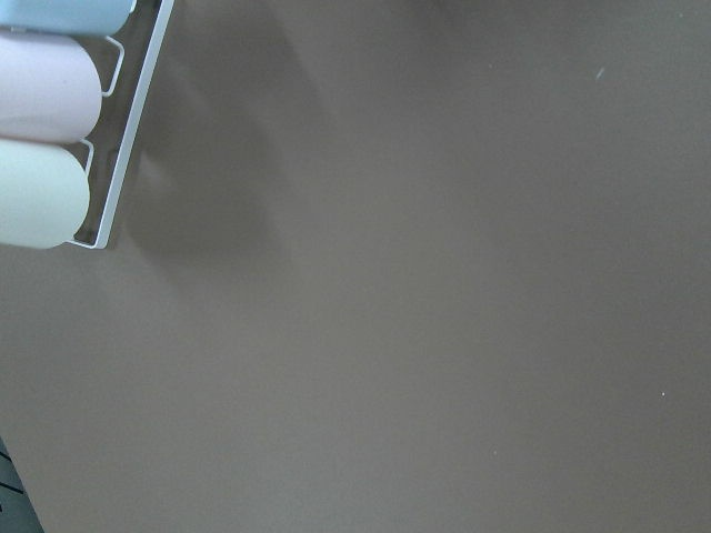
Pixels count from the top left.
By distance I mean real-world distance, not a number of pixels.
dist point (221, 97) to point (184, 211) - 10 cm.
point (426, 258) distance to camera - 41 cm.
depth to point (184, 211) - 43 cm.
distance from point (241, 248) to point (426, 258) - 15 cm.
